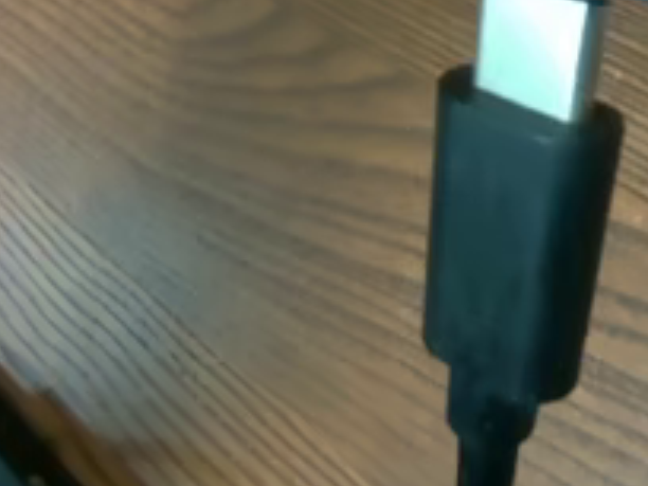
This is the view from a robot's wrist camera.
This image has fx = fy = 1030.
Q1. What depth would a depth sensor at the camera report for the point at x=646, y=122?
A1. 28.0 cm

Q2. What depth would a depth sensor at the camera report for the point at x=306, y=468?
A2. 34.9 cm

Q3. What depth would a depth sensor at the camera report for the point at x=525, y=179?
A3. 8.1 cm

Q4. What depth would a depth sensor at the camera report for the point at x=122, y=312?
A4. 42.3 cm

